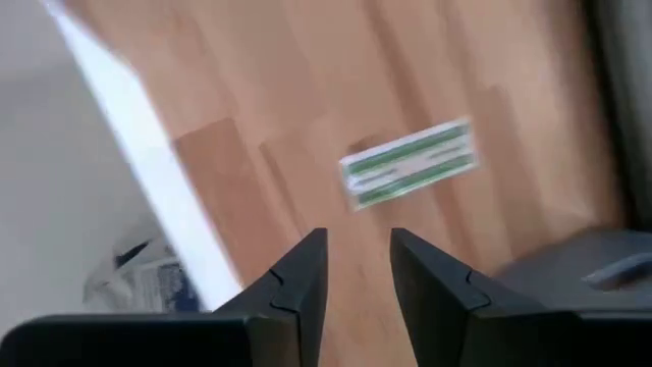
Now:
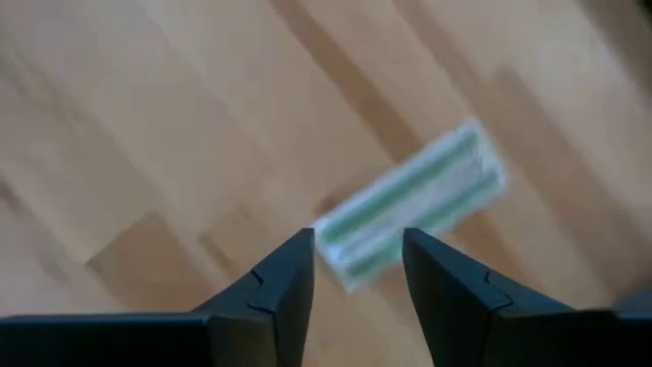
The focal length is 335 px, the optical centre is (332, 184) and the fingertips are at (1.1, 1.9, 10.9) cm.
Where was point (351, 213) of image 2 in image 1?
[370, 158]
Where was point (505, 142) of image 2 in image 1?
[483, 139]
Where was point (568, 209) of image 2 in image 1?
[507, 195]
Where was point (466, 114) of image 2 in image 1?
[465, 112]
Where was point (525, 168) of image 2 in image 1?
[489, 160]
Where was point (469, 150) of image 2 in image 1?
[459, 136]
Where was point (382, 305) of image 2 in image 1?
[374, 226]
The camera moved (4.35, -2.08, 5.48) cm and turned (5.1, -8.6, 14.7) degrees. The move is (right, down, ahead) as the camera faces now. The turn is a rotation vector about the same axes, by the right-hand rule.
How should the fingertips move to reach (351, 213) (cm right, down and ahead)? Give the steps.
Same point in image 1: (370, 158)
Lens distortion: small
With the camera's turn undone = (370, 158) rotated by (-5.1, 8.6, -14.7) degrees = (417, 172)
Shift in x = 417 - 351 = 66 px
Pixels from centre = 417 - 332 = 85 px
Depth = (focal length * move right - pixels from centre * move ahead) / shift = (335 * 4.35 - 85 * 5.48) / 66 = (1457.25 - 465.8) / 66 = 991.45 / 66 = 15.0 cm
Right of the camera = (x - centre x) * depth / focal length = (351 - 332) * 15.0 / 335 = 0.9 cm
Down from the camera = (y - centre y) * depth / focal length = (213 - 184) * 15.0 / 335 = 1.3 cm
Offset = (right, down, depth) - fingertips = (0.9, 1.3, 15.0) - (1.1, 1.9, 10.9) = (-0.2, -0.6, 4.1) cm
Between the fingers? no
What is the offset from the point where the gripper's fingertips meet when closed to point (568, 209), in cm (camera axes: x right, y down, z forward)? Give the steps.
Same point in image 1: (507, 195)
Lens distortion: small
With the camera's turn undone = (507, 195) rotated by (-5.1, 8.6, -14.7) degrees = (577, 171)
Shift in y = 171 - 209 = -38 px
Pixels from centre = 171 - 184 = -13 px
Depth = (focal length * move down - pixels from centre * move ahead) / shift = (335 * (-2.08) - (-13) * 5.48) / (-38) = (-696.8 - (-71.24)) / (-38) = -625.56 / (-38) = 16.5 cm
Right of the camera: about 11.8 cm
Down from the camera: about 1.2 cm
Offset = (right, down, depth) - fingertips = (11.8, 1.2, 16.5) - (1.1, 1.9, 10.9) = (10.7, -0.7, 5.6) cm
Between the fingers? no
